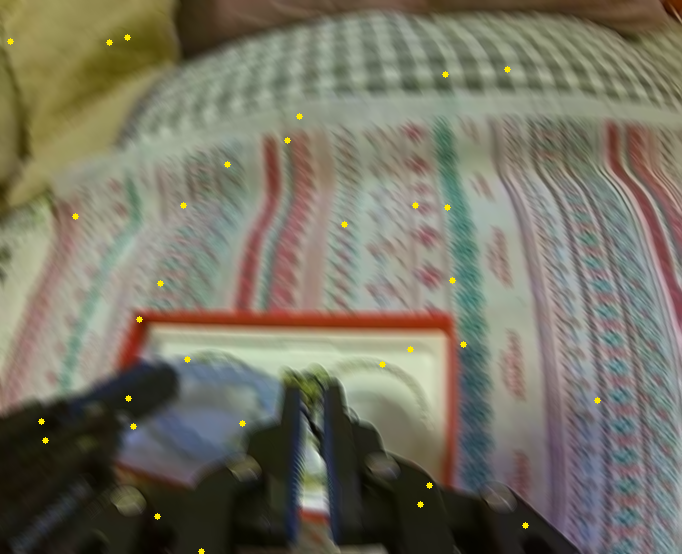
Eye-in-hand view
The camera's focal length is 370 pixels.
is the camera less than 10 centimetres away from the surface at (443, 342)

No

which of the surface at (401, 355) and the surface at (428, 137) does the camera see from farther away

The surface at (428, 137)

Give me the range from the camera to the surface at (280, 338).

About 18.7 centimetres

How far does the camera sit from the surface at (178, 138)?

About 32.9 centimetres

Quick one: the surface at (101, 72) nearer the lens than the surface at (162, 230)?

No

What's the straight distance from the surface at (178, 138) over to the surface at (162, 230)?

About 9.6 centimetres

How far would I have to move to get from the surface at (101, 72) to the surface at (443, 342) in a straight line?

About 58.6 centimetres

